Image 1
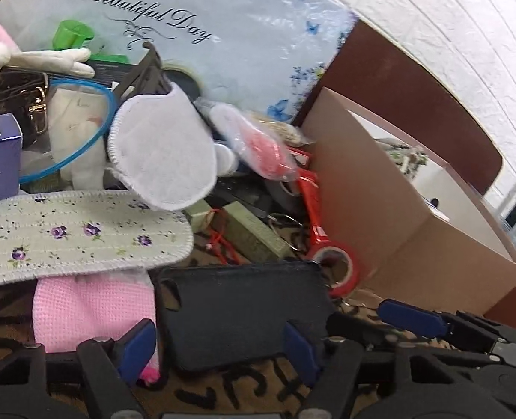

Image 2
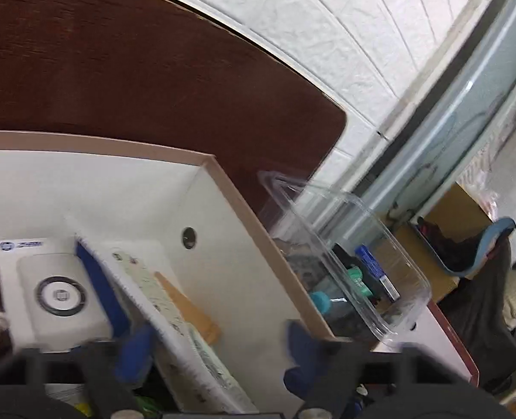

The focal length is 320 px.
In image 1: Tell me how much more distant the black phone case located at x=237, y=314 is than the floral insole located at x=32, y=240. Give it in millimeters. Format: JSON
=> {"answer_mm": 71}
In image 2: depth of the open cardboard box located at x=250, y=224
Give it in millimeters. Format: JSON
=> {"answer_mm": 253}
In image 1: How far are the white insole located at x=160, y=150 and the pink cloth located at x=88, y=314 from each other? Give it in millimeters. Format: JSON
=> {"answer_mm": 94}
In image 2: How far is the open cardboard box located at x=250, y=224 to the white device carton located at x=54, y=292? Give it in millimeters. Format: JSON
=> {"answer_mm": 154}
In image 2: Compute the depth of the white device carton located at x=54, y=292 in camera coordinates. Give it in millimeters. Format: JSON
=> {"answer_mm": 157}
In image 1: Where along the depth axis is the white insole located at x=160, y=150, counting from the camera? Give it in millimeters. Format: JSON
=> {"answer_mm": 167}
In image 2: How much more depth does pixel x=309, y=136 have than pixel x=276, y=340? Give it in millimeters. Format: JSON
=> {"answer_mm": 141}
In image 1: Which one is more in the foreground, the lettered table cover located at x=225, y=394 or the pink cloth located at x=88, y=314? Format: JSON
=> {"answer": "pink cloth"}
